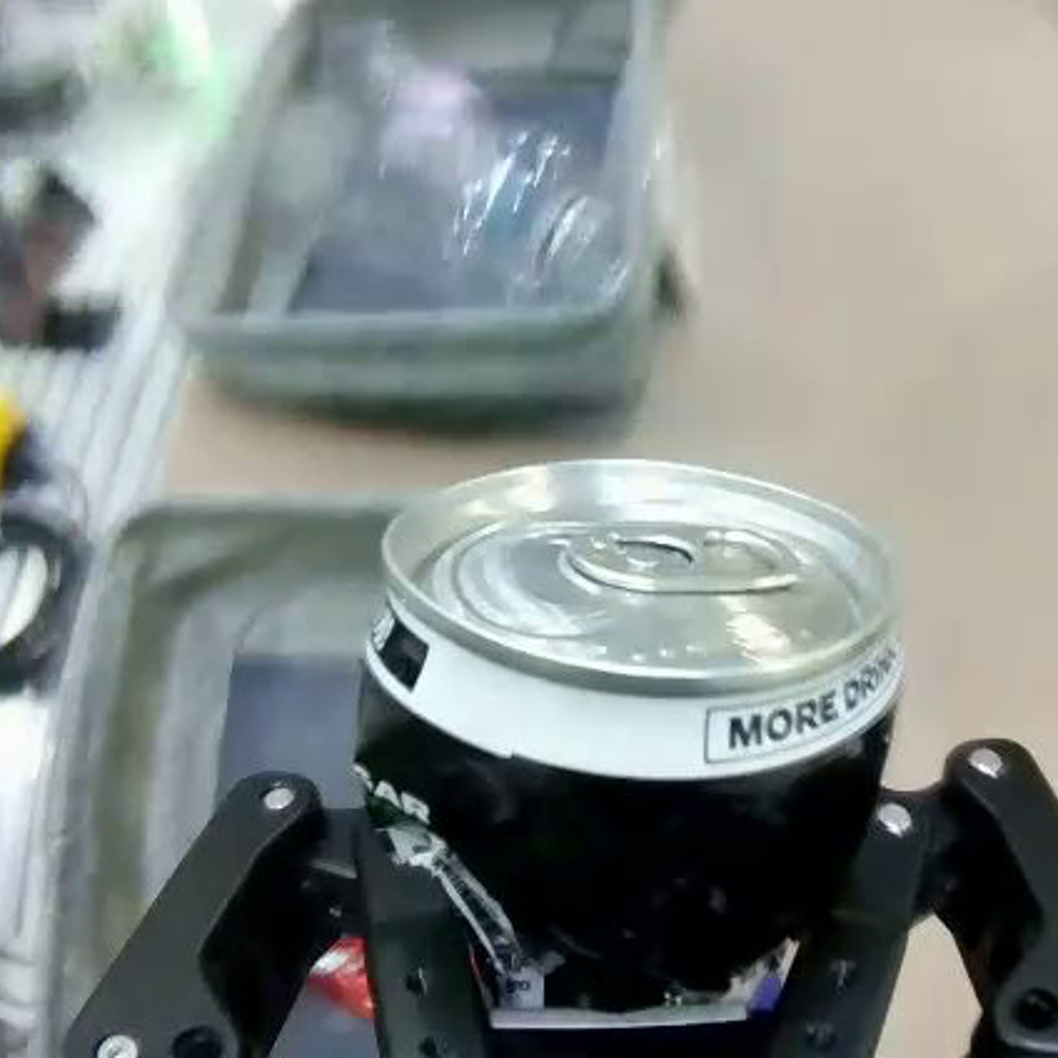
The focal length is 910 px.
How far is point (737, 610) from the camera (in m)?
0.096
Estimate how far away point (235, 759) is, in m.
0.352
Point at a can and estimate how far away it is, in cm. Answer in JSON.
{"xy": [627, 694], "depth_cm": 8.5}
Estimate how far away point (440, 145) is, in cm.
52.4
